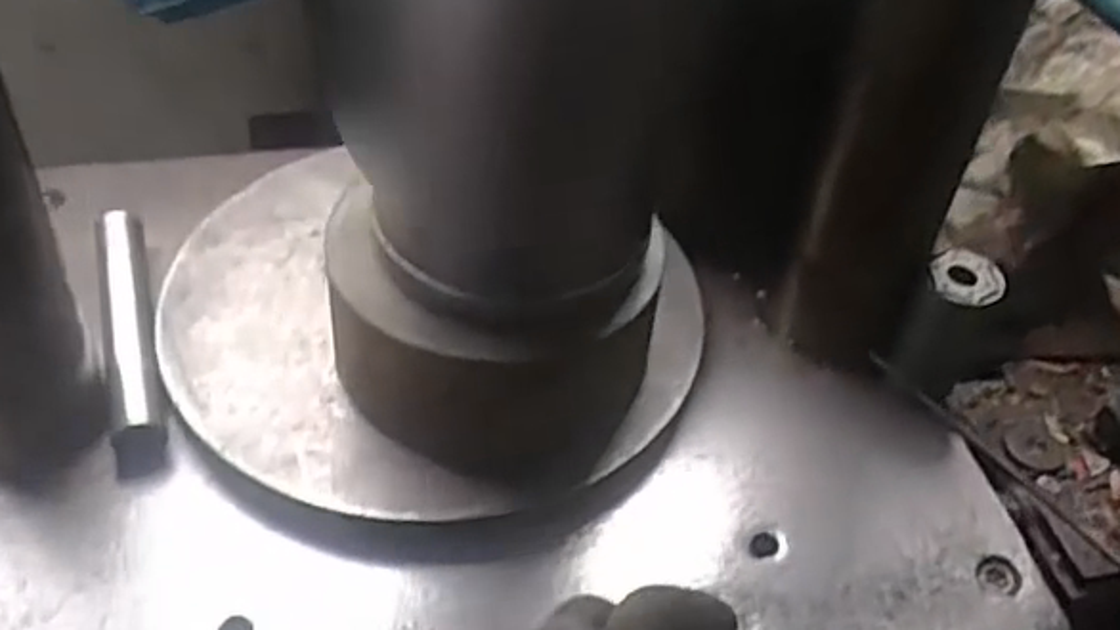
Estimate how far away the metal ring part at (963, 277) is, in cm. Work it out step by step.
Edge pixels: (930, 277), (1006, 277)
True span ≈ 3.5 cm
Apparent span = 1006 - 930 = 76 px
Focal length ≈ 1090 px
Depth = focal length * true span / apparent span = 1090 * 3.5 / 76 = 50.2 cm
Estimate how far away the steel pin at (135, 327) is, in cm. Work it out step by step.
Edge pixels: (121, 209), (142, 477)
True span ≈ 13.1 cm
Apparent span = sqrt((142 - 121)^2 + (477 - 209)^2) = 269 px
Depth = focal length * true span / apparent span = 1090 * 13.1 / 269 = 53.1 cm
